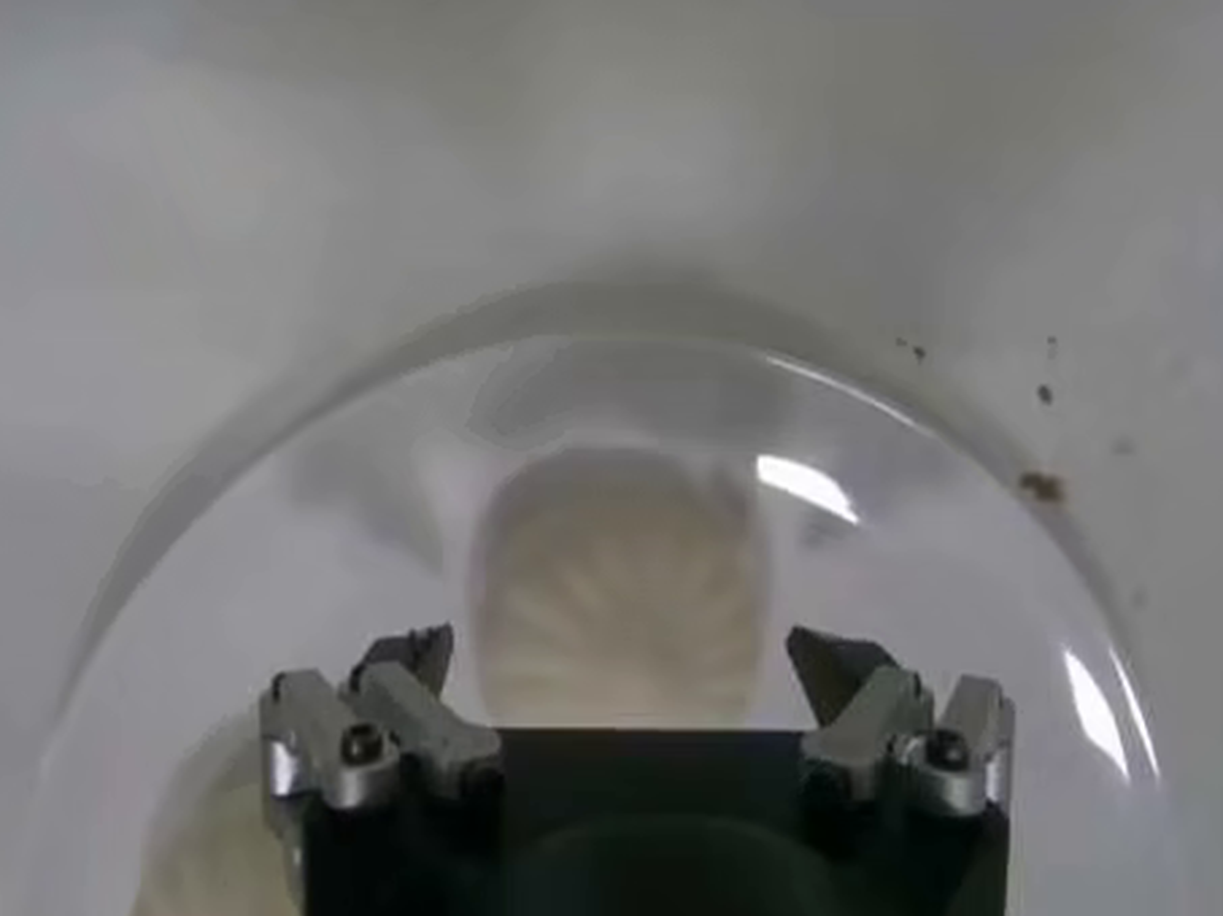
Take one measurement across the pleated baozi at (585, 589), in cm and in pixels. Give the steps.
Actual size ≈ 8.7 cm
Opposite edges: (473, 589), (768, 589)
Size in pixels = 768 - 473 = 295 px
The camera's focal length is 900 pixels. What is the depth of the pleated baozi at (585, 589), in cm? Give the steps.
Depth = focal length * actual size / size in pixels = 900 * 8.7 / 295 = 26.5 cm
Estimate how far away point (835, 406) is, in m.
0.257
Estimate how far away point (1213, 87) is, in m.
0.302
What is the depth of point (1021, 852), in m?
0.268
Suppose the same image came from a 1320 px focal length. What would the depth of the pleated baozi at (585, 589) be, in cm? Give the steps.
Depth = focal length * actual size / size in pixels = 1320 * 8.7 / 295 = 38.9 cm
